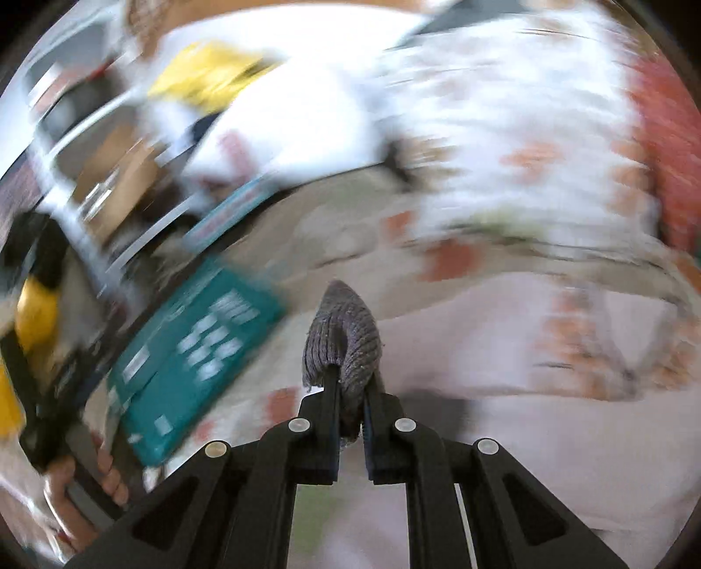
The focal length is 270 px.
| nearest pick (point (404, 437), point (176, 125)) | Point (404, 437). |
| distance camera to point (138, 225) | 62.8 cm. |
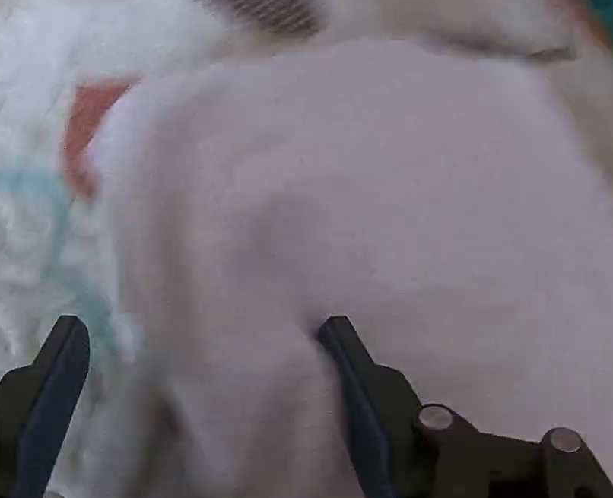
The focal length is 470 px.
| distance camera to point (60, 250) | 15.0 cm. |
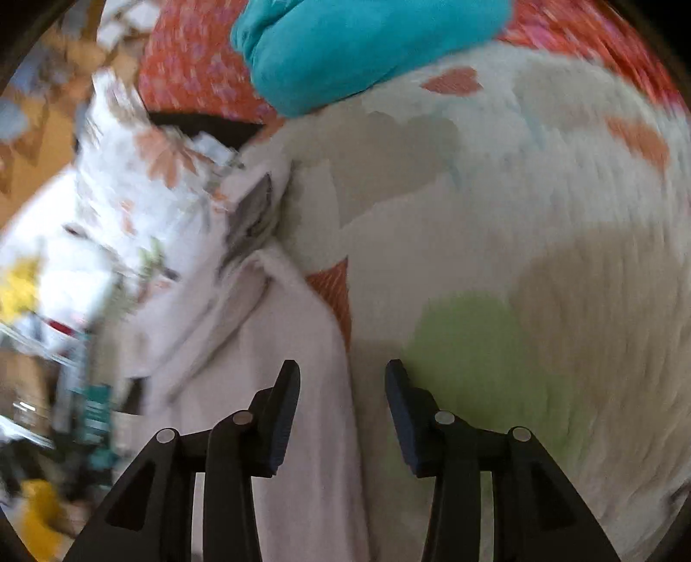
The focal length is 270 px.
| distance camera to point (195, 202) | 40.5 cm. |
